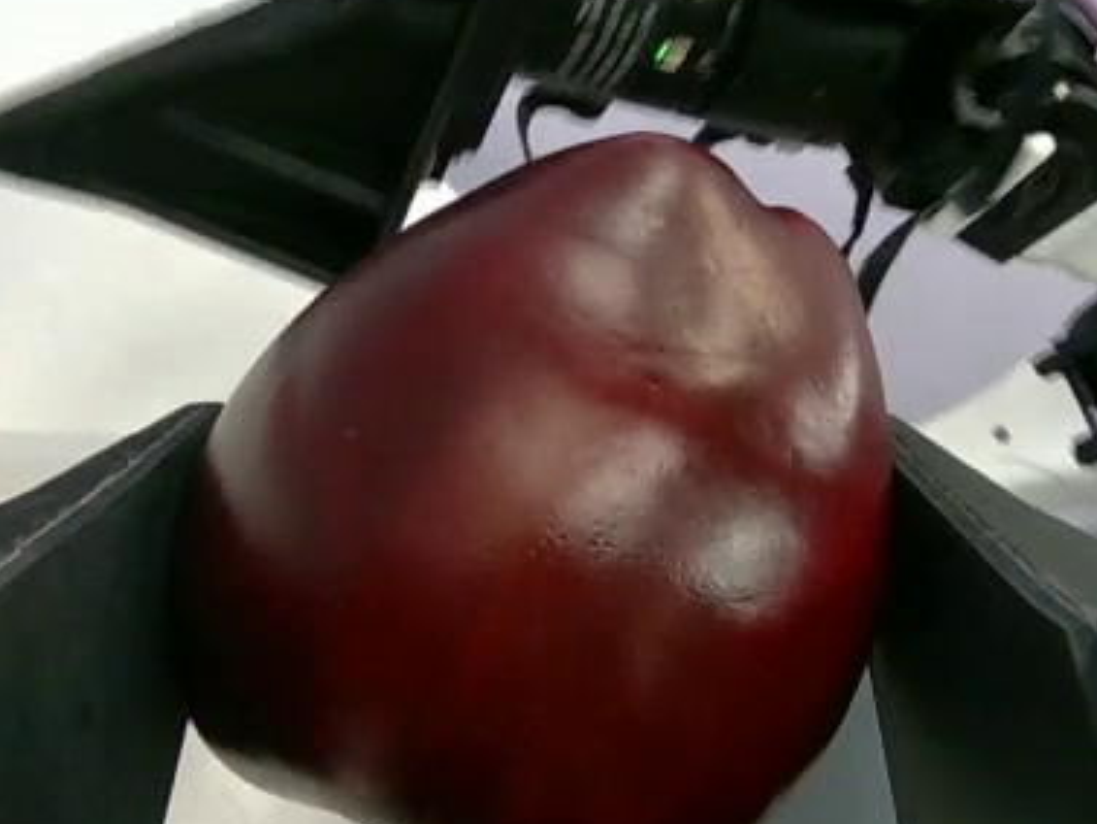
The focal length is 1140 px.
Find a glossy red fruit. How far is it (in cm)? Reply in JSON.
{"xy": [551, 545], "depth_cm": 9.6}
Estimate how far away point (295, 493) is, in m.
0.10
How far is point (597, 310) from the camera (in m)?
0.11
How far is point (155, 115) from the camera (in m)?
0.21
